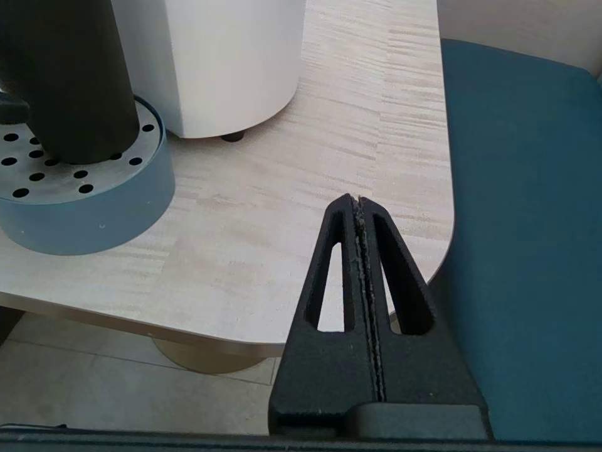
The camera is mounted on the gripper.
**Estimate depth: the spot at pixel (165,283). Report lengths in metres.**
0.255 metres

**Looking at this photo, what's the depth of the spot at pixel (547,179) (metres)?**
0.776 metres

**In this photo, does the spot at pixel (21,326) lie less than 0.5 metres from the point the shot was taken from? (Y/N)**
N

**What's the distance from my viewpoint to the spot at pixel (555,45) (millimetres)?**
1137 millimetres

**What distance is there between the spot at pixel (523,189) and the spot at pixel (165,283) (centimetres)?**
72.5 centimetres

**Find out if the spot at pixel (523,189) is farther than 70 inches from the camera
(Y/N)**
N

